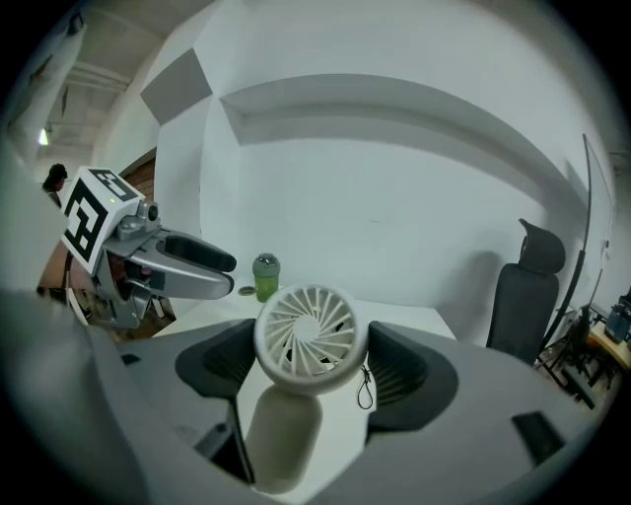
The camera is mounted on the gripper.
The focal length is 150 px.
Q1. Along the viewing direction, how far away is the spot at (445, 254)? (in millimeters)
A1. 473 millimeters.

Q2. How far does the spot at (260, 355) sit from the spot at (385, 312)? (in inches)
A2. 19.5 inches.

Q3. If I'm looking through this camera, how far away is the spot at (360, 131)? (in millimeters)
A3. 434 millimeters.

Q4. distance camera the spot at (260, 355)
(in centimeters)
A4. 6.7 centimeters.

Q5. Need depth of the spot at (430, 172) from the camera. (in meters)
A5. 0.418 meters.

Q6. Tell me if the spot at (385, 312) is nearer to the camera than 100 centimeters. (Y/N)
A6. Y.

